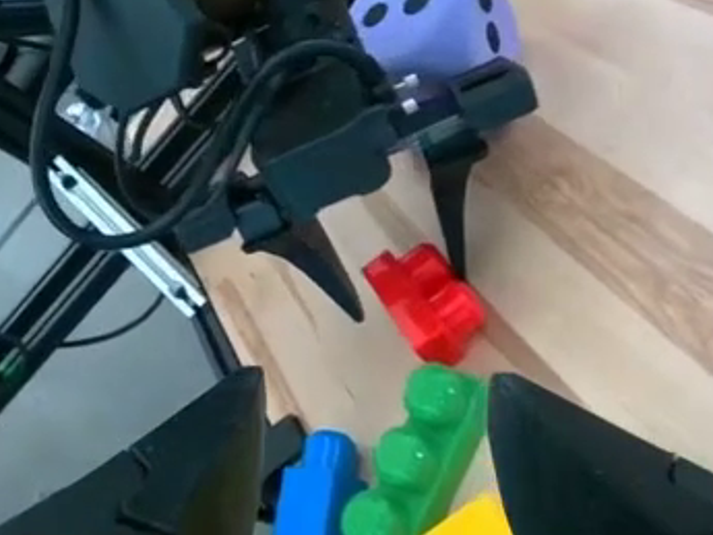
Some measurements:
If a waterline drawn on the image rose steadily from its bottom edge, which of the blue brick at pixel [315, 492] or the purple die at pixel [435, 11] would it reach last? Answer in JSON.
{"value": "the purple die"}
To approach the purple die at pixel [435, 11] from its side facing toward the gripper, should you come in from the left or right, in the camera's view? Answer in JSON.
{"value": "left"}
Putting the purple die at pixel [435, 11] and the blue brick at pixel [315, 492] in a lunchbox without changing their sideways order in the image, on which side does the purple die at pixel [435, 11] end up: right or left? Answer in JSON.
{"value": "right"}
